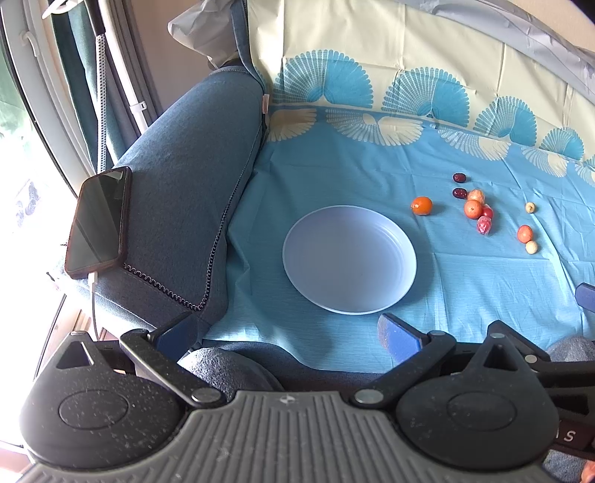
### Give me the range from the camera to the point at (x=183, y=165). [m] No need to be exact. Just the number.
0.36

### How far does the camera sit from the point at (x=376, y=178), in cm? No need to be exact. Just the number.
53

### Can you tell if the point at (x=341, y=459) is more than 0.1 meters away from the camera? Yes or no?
No

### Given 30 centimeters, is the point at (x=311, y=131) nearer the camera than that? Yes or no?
No

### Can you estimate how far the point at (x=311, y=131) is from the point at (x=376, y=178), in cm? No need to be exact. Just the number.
24

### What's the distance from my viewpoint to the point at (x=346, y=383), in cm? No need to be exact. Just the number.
31

